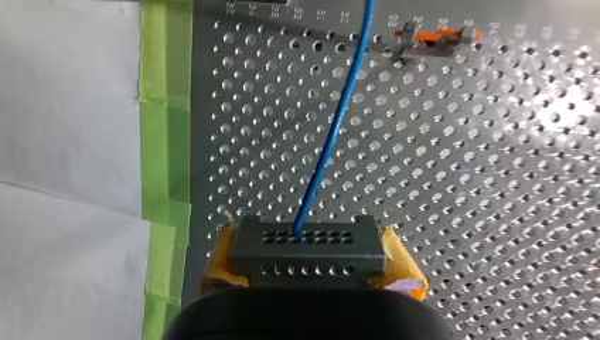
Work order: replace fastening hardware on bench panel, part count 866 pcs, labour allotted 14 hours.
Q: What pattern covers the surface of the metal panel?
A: It is covered with rows of small holes.
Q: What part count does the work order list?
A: The work order lists a part count of 866 pcs.
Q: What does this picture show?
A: A gripper with a dark slotted piece and yellowish pads is over a perforated metal surface, with a blue cable running across it and green tape along the left side.
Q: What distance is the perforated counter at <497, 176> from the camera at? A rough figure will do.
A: 368 millimetres
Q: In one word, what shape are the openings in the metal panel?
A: Round
